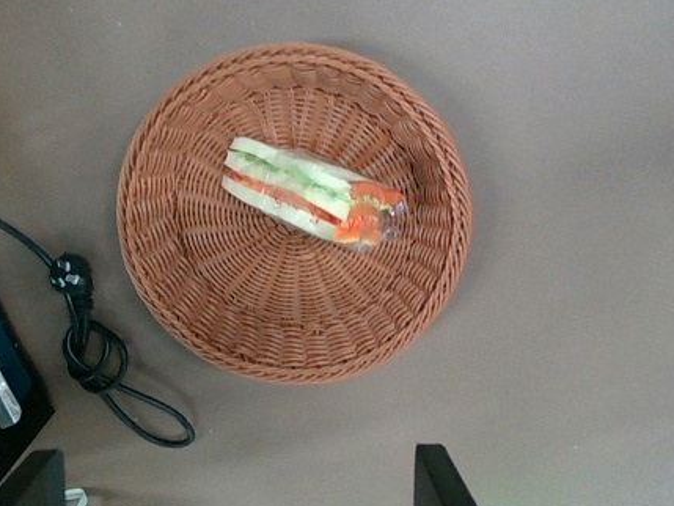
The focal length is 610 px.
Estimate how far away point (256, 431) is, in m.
0.622
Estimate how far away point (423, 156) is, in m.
0.505
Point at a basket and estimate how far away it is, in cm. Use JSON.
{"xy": [275, 304], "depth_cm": 56.6}
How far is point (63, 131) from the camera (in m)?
0.542
